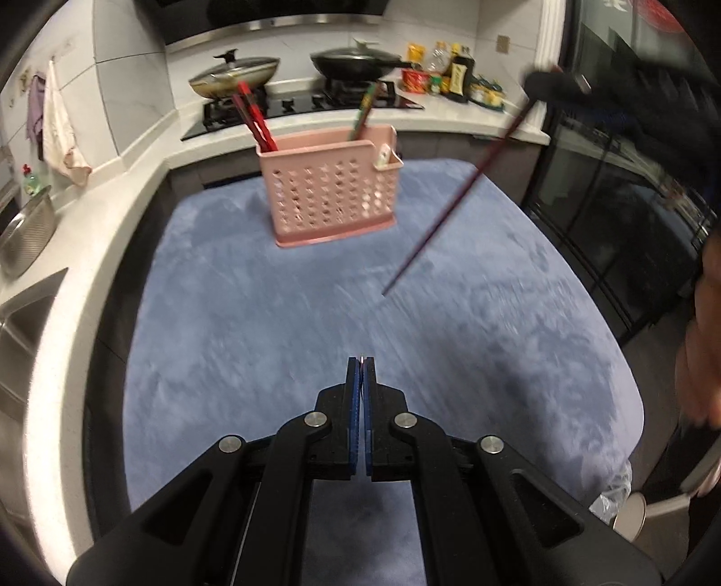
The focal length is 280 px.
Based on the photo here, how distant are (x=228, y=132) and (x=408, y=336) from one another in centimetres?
68.8

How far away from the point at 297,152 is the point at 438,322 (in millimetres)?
255

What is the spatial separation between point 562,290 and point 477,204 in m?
0.226

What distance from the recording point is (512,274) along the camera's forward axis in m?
0.370

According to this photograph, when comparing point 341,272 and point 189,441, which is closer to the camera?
point 189,441

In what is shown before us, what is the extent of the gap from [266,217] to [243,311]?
0.611 ft

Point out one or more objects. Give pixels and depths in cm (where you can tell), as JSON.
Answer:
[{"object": "blue mat", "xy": [270, 342], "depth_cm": 29.4}, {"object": "dark red chopstick", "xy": [444, 211]}, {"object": "pink basket", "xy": [331, 193], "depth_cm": 33.8}]

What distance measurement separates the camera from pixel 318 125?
0.614 meters

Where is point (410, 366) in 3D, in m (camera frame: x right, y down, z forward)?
(0.052, 0.078, 0.283)

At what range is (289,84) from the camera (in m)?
0.901

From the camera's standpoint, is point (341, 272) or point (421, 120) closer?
point (341, 272)

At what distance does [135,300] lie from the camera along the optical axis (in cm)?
39.0

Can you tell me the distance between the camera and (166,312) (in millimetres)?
309

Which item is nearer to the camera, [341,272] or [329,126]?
[341,272]

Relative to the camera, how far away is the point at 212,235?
0.402 m

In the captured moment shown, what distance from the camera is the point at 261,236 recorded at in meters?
0.400

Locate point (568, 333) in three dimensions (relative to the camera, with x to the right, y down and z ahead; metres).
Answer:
(0.290, 0.057, 0.305)

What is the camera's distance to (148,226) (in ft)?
1.515
